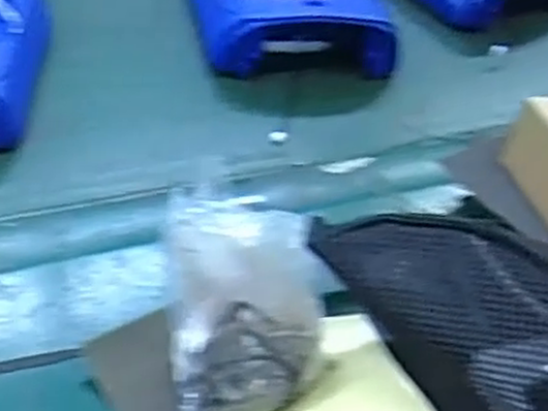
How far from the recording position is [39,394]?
43.6 centimetres

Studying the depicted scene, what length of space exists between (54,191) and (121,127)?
3.60 inches

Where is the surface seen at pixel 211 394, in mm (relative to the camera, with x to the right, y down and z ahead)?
(-33, 99, 421)

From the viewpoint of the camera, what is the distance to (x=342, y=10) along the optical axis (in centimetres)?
71.7

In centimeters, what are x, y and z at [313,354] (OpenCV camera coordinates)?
(2.1, 8.0, 43.5)

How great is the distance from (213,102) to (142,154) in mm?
95

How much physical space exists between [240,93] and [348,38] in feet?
0.476

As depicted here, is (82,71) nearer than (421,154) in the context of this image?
No

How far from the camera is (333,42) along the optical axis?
0.787 m

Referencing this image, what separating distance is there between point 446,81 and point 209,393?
0.445 meters

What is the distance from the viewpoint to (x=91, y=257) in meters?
0.515

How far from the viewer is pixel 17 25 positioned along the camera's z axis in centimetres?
65.8

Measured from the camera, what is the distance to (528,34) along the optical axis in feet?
2.812

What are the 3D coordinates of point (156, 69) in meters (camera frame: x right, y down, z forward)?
(-0.103, -0.118, 0.715)

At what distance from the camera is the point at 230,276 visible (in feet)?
1.378

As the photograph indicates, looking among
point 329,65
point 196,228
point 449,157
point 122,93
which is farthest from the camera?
point 329,65

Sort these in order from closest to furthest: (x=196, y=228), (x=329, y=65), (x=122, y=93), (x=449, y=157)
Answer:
(x=196, y=228), (x=449, y=157), (x=122, y=93), (x=329, y=65)

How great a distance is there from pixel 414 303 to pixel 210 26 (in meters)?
0.362

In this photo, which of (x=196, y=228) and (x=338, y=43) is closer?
(x=196, y=228)

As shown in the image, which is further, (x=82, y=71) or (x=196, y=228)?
(x=82, y=71)

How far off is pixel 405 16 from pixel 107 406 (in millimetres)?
537

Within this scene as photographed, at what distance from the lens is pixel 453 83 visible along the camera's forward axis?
76.6 cm

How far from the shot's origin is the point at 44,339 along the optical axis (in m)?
0.461
